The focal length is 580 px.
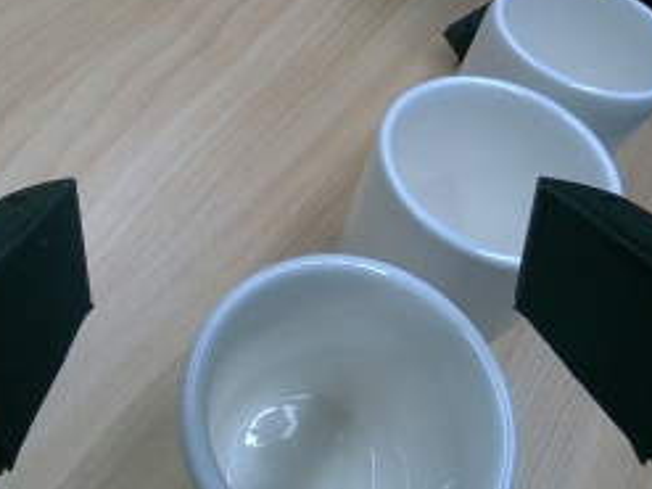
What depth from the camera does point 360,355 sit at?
0.143 m

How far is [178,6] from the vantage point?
0.268 meters

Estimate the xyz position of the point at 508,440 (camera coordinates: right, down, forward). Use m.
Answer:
(0.033, 0.036, 0.110)

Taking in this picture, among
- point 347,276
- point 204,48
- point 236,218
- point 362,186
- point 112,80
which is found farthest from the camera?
point 204,48

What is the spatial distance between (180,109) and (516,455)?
0.182m

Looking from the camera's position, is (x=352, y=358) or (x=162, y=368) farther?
(x=162, y=368)

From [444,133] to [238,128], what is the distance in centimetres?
9.4

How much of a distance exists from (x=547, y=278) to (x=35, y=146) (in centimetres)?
18.9

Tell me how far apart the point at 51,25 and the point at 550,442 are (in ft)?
0.851

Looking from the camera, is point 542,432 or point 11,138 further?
point 11,138

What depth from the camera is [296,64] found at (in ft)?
0.855

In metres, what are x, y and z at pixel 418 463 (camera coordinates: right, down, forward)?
(0.021, 0.051, 0.136)

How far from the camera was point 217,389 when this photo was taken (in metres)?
0.126

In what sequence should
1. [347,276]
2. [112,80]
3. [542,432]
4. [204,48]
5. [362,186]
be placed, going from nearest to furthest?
1. [347,276]
2. [362,186]
3. [542,432]
4. [112,80]
5. [204,48]

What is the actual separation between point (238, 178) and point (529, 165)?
10.4cm

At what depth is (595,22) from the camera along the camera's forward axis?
207 mm

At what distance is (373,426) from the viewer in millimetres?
158

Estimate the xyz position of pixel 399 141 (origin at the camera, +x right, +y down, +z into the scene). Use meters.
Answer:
(0.020, -0.028, 0.160)

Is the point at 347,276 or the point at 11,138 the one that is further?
the point at 11,138

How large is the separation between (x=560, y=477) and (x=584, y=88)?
0.382 feet

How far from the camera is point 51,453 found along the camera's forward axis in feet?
0.507

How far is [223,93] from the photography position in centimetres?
24.2

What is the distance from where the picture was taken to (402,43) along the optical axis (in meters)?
0.282
